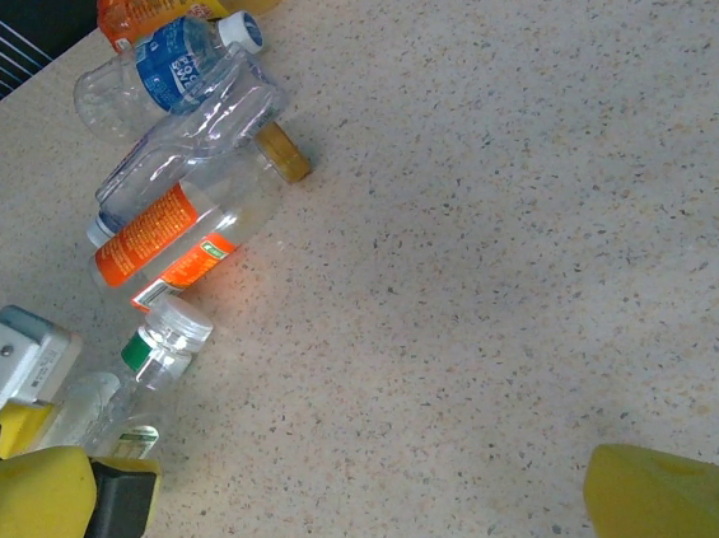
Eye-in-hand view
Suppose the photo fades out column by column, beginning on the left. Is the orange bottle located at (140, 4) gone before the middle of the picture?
Yes

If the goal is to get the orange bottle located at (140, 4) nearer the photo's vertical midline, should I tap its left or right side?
Left

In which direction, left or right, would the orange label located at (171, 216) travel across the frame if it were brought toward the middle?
Right

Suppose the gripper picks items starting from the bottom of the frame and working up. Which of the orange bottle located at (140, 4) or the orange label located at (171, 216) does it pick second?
The orange bottle

